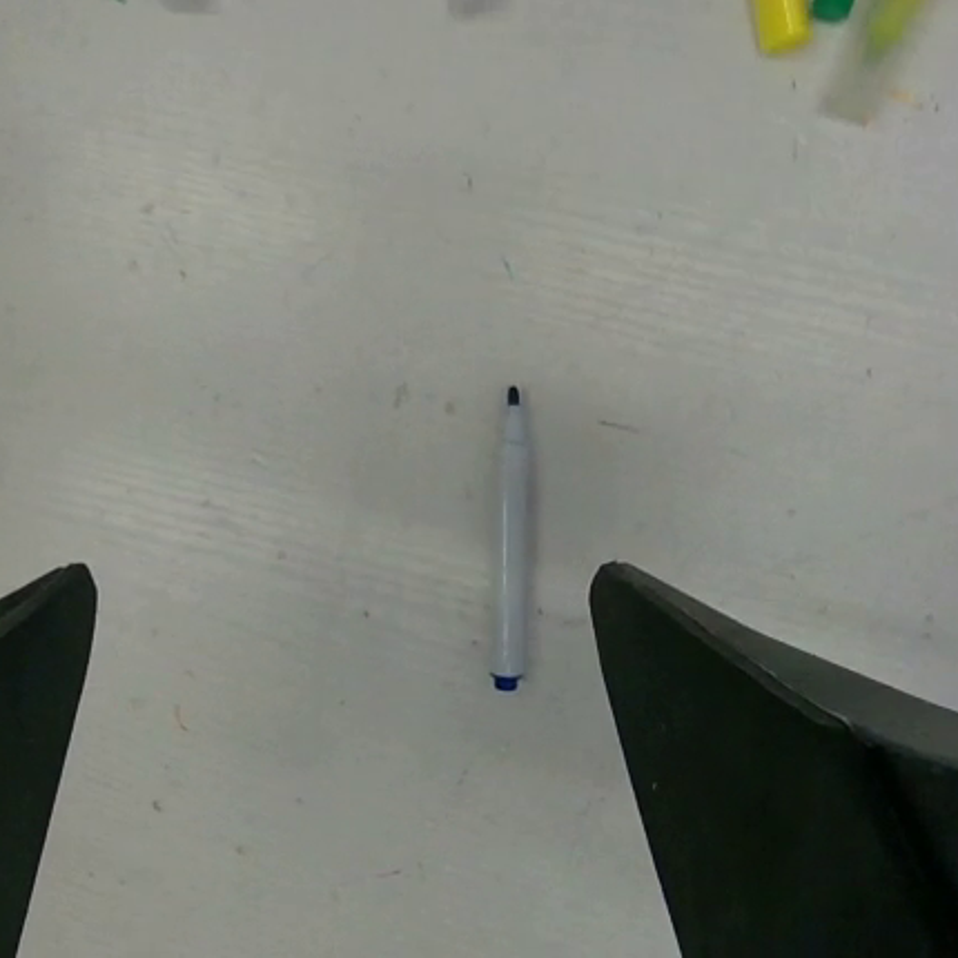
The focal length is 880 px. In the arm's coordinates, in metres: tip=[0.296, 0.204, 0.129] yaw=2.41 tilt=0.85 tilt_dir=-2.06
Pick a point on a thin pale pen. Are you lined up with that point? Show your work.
Thin pale pen: at (511, 535)
Going straight down, the gripper lands at: (446, 473)
Gap right in the image ≈ 0.019 m
Gap up in the image ≈ -0.018 m
Image right, in the arm's axes = (cos(yaw), sin(yaw)) = (cos(2.41), sin(2.41)) = (-0.744, 0.668)
Image up, in the arm's axes = (-sin(yaw), cos(yaw)) = (-0.668, -0.744)
Move = gap right × image right + gap up × image up = 0.019 × (-0.744, 0.668) + (-0.018) × (-0.668, -0.744) = (-0.002, 0.026) m
Target = tip + move = (0.296, 0.204) + (-0.002, 0.026) = (0.294, 0.230) m
Length of the move = √((-0.002)² + 0.026²) = 0.026 m
Lined up (within 0.02 m)? 0.026 ≥ 0.02, so no
